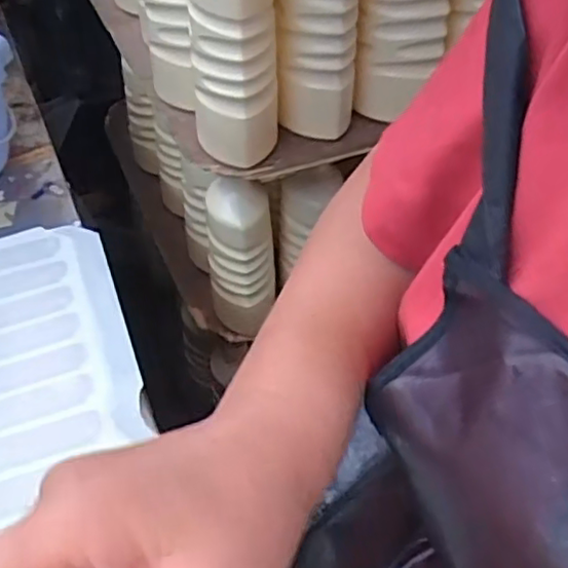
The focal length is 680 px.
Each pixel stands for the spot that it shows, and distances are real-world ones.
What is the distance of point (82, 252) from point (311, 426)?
1.182 feet

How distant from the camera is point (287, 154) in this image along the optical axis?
0.624 metres

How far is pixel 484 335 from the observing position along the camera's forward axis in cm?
24.4

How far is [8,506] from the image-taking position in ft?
1.290

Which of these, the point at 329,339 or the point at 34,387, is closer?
the point at 329,339

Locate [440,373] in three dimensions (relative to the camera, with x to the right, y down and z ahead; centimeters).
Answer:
(6.0, 3.4, 26.3)

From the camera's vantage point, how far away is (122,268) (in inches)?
45.58

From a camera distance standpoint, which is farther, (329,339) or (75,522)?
(329,339)

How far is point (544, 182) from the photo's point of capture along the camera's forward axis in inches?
8.84

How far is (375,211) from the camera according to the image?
12.66 inches

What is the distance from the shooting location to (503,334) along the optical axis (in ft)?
0.767

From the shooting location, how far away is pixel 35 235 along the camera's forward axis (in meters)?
0.551

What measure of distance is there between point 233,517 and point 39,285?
1.151 feet

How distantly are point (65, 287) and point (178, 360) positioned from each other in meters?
0.762

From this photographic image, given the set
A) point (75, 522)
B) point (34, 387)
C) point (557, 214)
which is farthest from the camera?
point (34, 387)

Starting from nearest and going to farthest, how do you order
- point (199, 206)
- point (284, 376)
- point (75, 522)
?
point (75, 522) → point (284, 376) → point (199, 206)

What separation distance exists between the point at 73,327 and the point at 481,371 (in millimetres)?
331

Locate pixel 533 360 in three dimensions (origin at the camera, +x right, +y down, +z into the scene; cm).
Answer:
(8.0, 2.4, 22.2)

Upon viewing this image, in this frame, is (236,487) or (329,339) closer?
(236,487)

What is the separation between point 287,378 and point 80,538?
0.098 metres

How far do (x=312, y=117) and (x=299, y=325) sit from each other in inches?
14.90

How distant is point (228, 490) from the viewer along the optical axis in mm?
219

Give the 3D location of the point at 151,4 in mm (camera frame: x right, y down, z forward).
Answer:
(-124, -262, 619)
